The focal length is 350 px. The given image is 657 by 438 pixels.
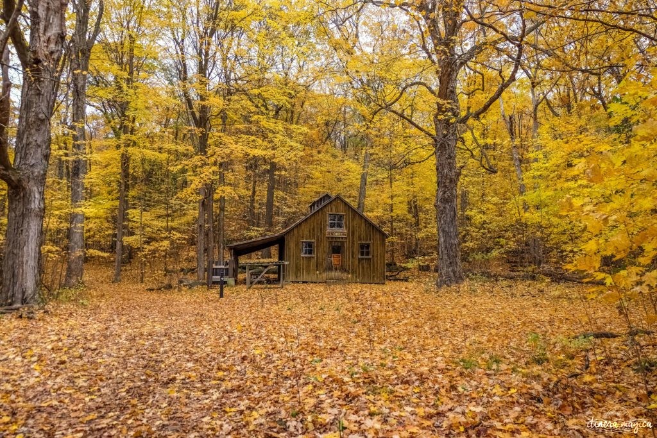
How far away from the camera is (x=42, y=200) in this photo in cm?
1007

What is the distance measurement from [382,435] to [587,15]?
5.69 metres

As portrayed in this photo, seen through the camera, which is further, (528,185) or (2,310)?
(528,185)

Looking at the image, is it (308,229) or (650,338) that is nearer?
(650,338)

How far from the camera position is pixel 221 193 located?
1892 cm

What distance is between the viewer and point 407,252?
2856 cm

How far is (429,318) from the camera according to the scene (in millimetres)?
9852

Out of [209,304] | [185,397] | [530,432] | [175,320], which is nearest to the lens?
[530,432]

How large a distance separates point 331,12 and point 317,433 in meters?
7.38

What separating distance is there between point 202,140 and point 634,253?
743 inches

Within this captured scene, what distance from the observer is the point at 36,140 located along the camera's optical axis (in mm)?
9789

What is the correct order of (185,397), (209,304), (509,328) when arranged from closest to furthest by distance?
(185,397) < (509,328) < (209,304)

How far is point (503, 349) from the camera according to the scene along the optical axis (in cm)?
688

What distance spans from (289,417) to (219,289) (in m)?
13.9

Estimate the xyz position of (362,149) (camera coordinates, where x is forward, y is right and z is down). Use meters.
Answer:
(22.36, 2.22, -4.47)

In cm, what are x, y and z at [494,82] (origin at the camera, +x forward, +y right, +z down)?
(1290, 617, -509)

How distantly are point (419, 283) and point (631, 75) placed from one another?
13.8 metres

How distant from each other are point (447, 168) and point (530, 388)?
1025 cm

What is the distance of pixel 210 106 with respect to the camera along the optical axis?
61.2 ft

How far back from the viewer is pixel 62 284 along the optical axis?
16.9 m

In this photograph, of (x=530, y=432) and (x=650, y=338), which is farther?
(x=650, y=338)

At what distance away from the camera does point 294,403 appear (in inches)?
196

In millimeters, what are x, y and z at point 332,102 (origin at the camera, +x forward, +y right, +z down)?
(23984, 289, -8083)
